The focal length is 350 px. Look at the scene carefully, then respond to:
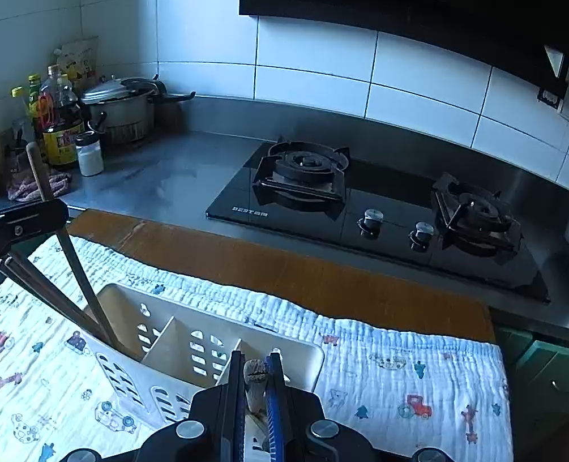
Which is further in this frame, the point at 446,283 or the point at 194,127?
the point at 194,127

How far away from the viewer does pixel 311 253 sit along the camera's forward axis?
611mm

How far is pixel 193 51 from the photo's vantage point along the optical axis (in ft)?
3.10

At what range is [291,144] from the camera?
0.87 meters

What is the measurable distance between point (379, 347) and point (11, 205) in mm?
842

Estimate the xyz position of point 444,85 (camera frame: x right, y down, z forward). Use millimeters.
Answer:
(446, -412, 836)

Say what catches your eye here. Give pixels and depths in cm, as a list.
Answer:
- white slotted utensil caddy (206, 337): 27.9 cm
- gas hob (375, 225): 67.4 cm
- pot (120, 111): 87.3 cm
- wooden table (308, 276): 53.5 cm
- printed cloth (36, 400): 29.4 cm

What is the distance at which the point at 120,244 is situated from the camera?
552 mm

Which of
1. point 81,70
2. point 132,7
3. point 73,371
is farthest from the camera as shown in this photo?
point 81,70

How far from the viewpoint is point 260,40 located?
2.936 ft

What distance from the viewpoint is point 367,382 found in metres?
0.38

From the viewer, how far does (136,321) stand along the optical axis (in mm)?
297

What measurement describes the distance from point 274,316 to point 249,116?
72.5 cm

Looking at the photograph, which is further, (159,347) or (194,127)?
(194,127)

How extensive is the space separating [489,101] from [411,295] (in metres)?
0.68

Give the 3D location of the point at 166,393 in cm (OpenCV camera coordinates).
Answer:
(-8.8, 12.1, 23.0)

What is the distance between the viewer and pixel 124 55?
98.4 centimetres

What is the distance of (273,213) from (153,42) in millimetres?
737
